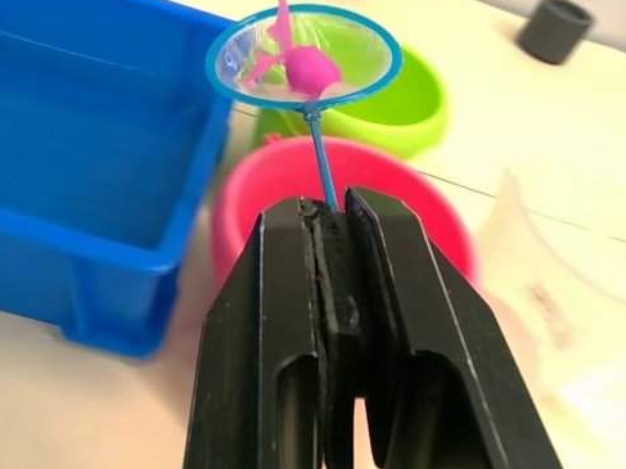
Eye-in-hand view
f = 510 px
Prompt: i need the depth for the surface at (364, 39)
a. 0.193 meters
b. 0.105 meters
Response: a

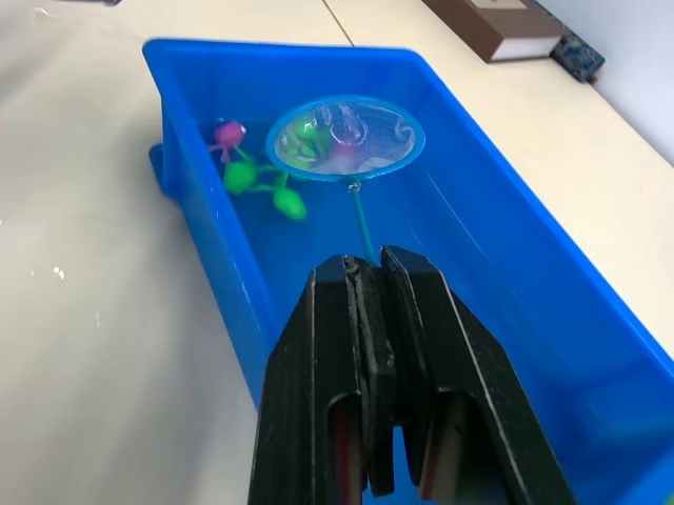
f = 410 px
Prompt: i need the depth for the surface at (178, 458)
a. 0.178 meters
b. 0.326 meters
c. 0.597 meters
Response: a

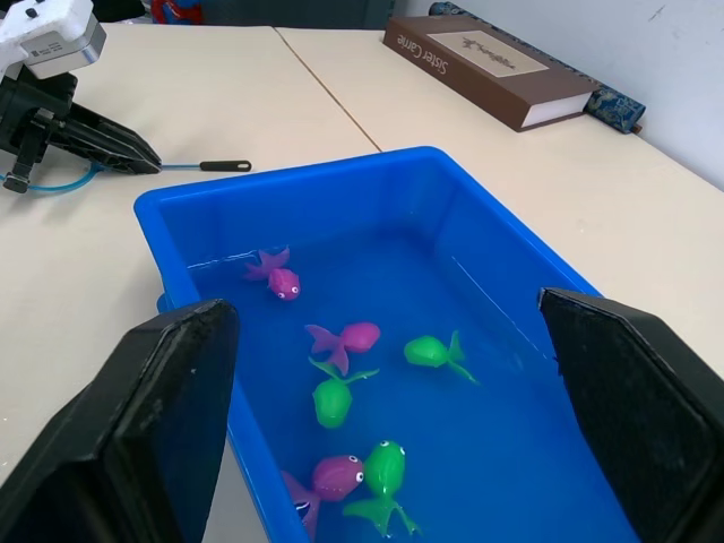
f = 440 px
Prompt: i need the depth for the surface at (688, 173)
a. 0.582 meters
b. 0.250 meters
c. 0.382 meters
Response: a

